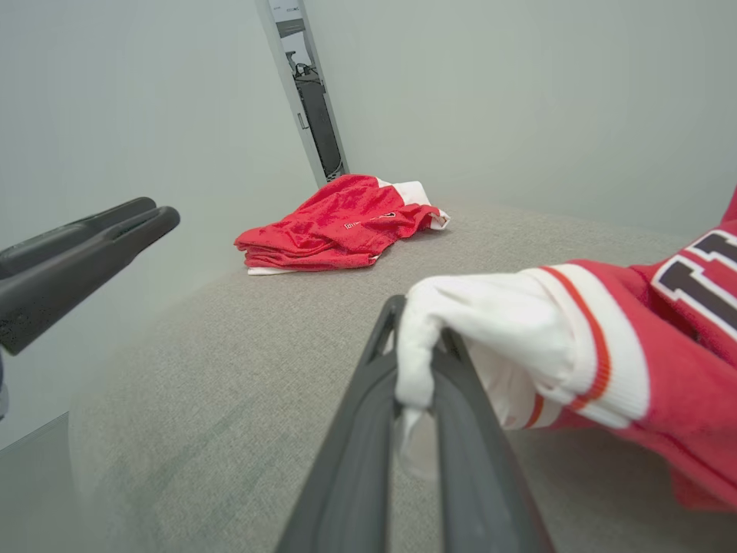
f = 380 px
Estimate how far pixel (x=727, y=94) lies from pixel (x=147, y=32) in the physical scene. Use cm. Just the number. 90.1
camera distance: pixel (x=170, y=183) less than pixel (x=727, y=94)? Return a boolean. false
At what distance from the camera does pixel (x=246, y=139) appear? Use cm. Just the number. 82.5
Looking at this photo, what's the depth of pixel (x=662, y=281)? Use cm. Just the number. 12.6
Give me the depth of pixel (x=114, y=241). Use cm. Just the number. 19.2
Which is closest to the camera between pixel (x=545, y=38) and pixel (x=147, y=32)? pixel (x=545, y=38)
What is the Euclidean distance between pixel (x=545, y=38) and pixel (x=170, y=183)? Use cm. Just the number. 72.3
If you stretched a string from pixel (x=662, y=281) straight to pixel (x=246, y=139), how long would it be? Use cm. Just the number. 84.0
